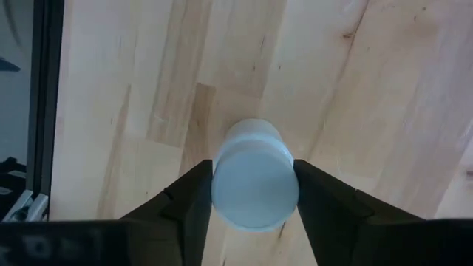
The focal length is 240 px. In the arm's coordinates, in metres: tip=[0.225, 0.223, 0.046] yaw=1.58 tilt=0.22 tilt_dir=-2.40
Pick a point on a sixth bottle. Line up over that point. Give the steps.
Sixth bottle: at (254, 184)
Spot straight below the gripper: (257, 173)
Error right in the image: about -0.001 m
Error up in the image: about 0.000 m
Image right, in the arm's axes = (cos(yaw), sin(yaw)) = (cos(1.58), sin(1.58)) = (-0.009, 1.000)
Image up, in the arm's axes = (-sin(yaw), cos(yaw)) = (-1.000, -0.009)
Move = error right * image right + error up * image up = -0.001 * (-0.009, 1.000) + 0.000 * (-1.000, -0.009) = (0.000, -0.001) m
New position = tip + move = (0.225, 0.223) + (0.000, -0.001) = (0.225, 0.222) m
Length of the move = sqrt(0.000^2 + (-0.001)^2) = 0.001 m
Already lined up (within 0.02 m)? 0.001 < 0.02, so yes
